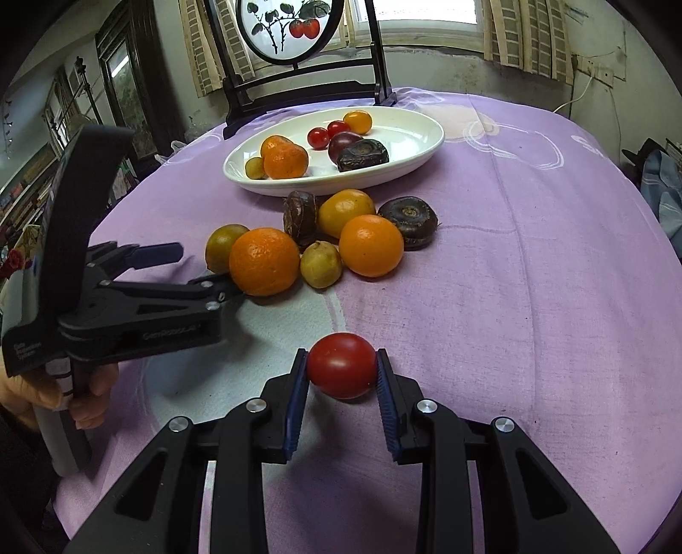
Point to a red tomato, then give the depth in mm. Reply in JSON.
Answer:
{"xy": [342, 365], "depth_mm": 102}

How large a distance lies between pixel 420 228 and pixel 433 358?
8.7cm

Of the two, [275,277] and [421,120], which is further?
[421,120]

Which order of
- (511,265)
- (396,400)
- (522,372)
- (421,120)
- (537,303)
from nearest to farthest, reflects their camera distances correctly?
(396,400) < (522,372) < (537,303) < (511,265) < (421,120)

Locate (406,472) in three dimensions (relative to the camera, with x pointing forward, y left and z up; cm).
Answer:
(9.4, -2.8, -8.1)

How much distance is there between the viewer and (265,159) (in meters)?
0.234

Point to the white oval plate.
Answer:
(422,147)

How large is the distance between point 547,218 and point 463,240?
9.5 cm

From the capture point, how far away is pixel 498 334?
0.416 ft

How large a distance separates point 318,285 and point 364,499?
0.119 meters

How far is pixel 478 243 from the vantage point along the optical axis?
169mm

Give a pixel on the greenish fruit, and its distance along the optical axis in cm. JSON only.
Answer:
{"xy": [224, 247], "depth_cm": 16.9}

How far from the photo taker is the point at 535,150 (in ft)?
0.777

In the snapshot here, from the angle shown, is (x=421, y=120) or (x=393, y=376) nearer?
(x=393, y=376)

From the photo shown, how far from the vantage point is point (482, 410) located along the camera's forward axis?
104 millimetres

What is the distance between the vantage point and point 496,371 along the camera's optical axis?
11.4cm

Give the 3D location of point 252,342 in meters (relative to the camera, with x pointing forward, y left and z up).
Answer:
(0.150, 0.054, -0.031)

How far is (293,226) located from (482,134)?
11.57 inches

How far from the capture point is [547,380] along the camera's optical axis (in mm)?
102

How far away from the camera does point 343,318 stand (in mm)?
150
